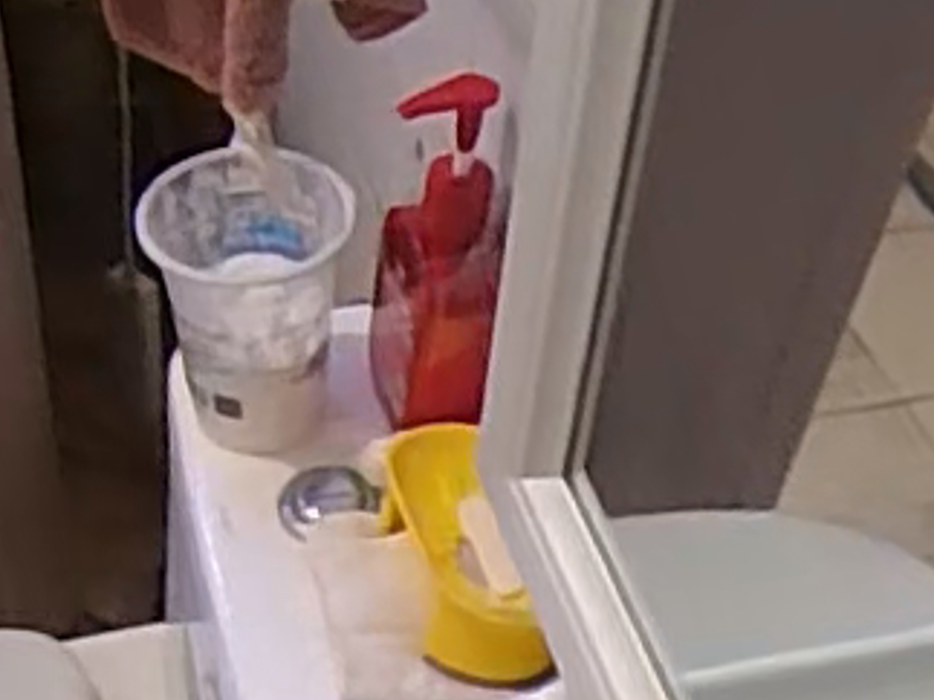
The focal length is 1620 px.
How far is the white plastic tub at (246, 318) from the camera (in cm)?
93.2
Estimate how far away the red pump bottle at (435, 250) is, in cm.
88.7
